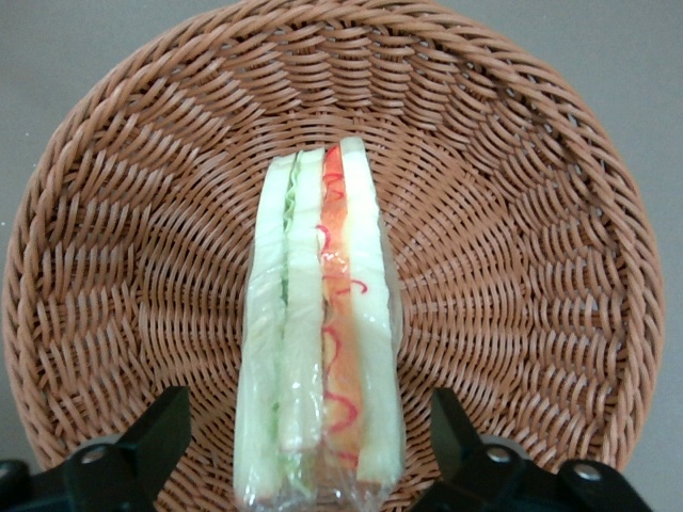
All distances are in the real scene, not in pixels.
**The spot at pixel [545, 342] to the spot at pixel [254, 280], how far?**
The spot at pixel [545, 342] and the spot at pixel [254, 280] sit about 15.8cm from each other.

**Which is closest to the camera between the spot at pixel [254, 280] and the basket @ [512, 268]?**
In the comparison between the spot at pixel [254, 280] and the basket @ [512, 268], the closer to the camera is the spot at pixel [254, 280].

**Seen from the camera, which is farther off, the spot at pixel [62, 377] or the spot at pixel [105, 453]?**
Comparing the spot at pixel [105, 453] and the spot at pixel [62, 377], the more distant object is the spot at pixel [62, 377].

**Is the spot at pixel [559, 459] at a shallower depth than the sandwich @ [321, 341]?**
no

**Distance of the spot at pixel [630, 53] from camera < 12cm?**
no

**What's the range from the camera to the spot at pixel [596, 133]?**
The spot at pixel [596, 133] lies at roughly 17.3cm from the camera.

